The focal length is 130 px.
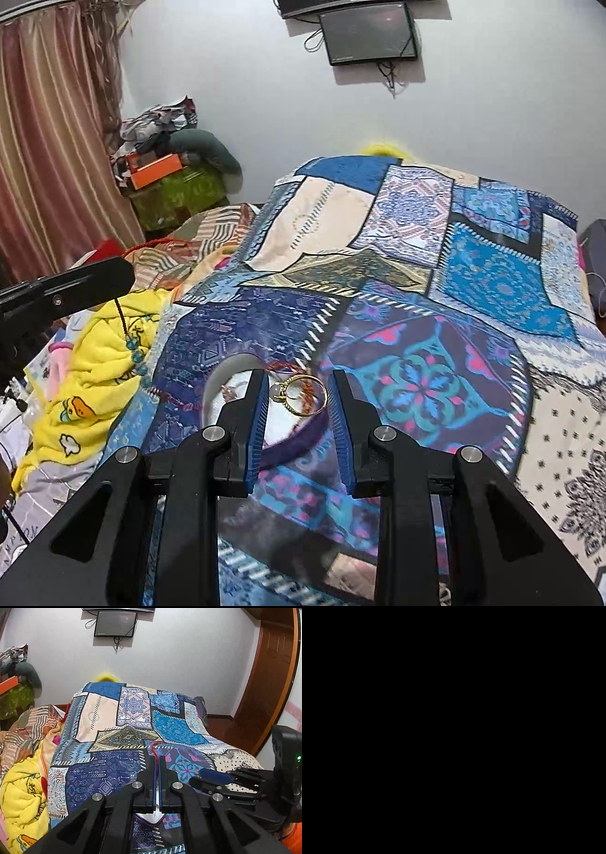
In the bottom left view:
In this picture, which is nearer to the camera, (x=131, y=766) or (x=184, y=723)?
(x=131, y=766)

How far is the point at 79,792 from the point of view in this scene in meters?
0.227

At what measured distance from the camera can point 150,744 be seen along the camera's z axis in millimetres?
376

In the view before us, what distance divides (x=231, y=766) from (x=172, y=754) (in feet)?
0.706

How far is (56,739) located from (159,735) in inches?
17.48

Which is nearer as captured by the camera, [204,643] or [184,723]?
[184,723]

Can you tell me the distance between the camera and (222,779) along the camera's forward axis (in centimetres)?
15.7

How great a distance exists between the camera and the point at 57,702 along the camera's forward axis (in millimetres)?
1254

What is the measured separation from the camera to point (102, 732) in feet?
1.580

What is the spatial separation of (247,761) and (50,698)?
6.112 ft

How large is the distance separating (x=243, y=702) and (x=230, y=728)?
0.523 metres

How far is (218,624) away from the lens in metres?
1.046

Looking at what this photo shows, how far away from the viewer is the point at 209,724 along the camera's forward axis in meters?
1.845

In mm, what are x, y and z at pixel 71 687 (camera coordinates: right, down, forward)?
(-913, -492, 1208)

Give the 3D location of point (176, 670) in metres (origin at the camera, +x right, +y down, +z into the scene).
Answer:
(0.295, -0.717, 1.385)

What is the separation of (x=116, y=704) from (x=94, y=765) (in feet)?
1.349

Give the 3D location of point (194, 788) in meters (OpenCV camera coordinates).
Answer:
(0.059, 0.079, 0.158)

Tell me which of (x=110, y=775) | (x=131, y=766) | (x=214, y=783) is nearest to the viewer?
(x=214, y=783)

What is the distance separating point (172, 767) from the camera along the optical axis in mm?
314

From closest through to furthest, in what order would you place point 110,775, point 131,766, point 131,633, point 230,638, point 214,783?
1. point 214,783
2. point 110,775
3. point 131,766
4. point 131,633
5. point 230,638

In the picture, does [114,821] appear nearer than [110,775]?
Yes

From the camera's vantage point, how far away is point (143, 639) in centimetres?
109.4

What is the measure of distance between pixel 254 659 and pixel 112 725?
236.5 centimetres
